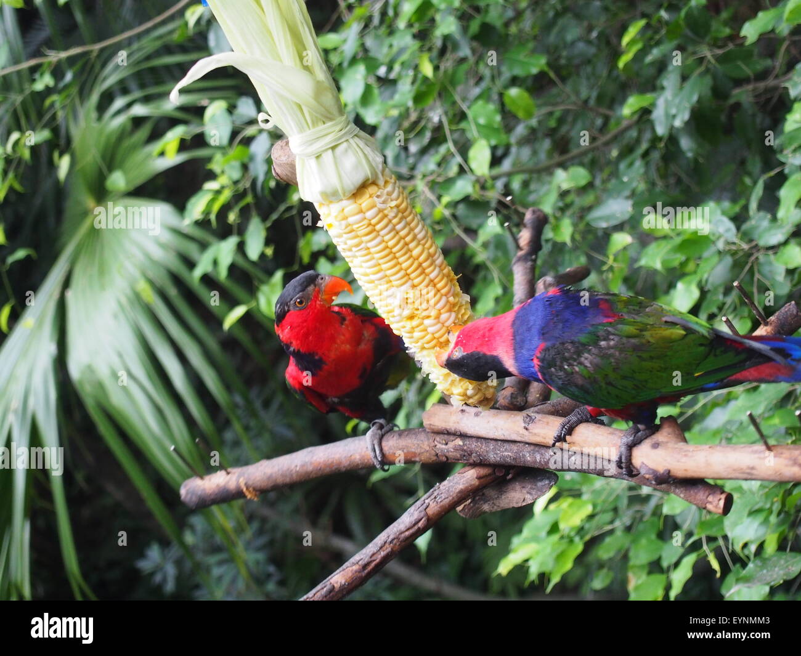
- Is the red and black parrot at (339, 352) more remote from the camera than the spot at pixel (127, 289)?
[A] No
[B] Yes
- [A] No
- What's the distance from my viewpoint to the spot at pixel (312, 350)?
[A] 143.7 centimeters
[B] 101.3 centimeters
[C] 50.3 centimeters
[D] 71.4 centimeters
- [D] 71.4 centimeters
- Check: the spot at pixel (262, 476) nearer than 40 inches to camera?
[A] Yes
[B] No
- [A] Yes
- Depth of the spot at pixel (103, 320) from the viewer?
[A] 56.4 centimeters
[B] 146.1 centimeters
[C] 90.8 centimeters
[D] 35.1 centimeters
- [C] 90.8 centimeters
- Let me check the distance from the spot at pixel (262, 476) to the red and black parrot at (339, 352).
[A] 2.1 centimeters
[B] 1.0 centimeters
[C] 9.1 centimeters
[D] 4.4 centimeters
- [C] 9.1 centimeters
